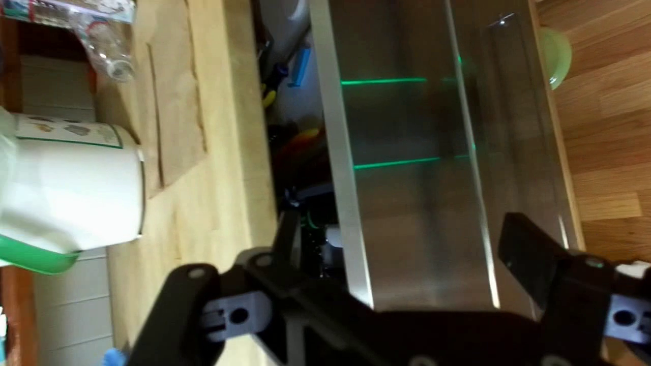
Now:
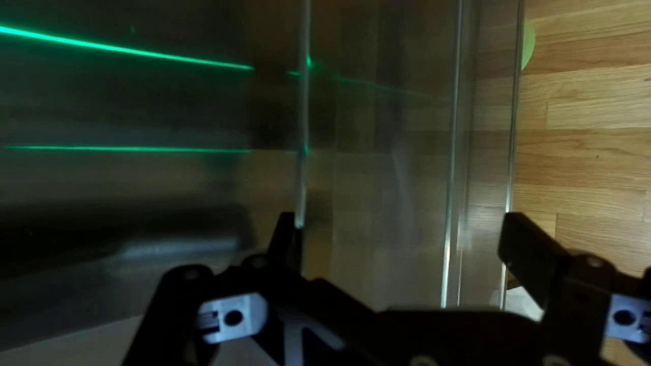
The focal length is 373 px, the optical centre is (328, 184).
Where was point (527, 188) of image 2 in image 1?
[600, 174]
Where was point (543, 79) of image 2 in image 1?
[587, 77]
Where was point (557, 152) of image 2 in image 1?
[619, 136]
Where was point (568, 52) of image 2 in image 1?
[603, 49]
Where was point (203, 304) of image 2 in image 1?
on the gripper
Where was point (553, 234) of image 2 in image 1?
[639, 211]
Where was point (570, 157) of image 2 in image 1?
[634, 137]
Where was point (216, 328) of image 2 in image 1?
on the gripper
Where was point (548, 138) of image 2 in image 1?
[606, 125]
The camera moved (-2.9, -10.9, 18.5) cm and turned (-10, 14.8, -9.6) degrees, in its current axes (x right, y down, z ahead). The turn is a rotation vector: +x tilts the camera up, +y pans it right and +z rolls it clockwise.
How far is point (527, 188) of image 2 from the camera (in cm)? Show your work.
In image 1: (600, 174)
Lens distortion: small
With the camera's turn undone = (600, 174) rotated by (10, -14.8, 9.6) degrees = (479, 146)
Shift in x = 479 − 527 = -48 px
Pixels from centre = 479 − 328 = 151 px
Depth = (focal length × move right − pixels from centre × move ahead) / shift = (373 × (-2.9) − 151 × 18.5) / (-48) = (-1081.7 − 2793.5) / (-48) = -3875.2 / (-48) = 80.7 cm
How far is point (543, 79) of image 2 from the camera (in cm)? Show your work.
In image 1: (587, 77)
Lens distortion: small
With the camera's turn undone = (587, 77) rotated by (10, -14.8, 9.6) degrees = (490, 57)
Shift in x = 490 − 543 = -53 px
Pixels from centre = 490 − 328 = 162 px
Depth = (focal length × move right − pixels from centre × move ahead) / shift = (373 × (-2.9) − 162 × 18.5) / (-53) = (-1081.7 − 2997) / (-53) = -4078.7 / (-53) = 77.0 cm
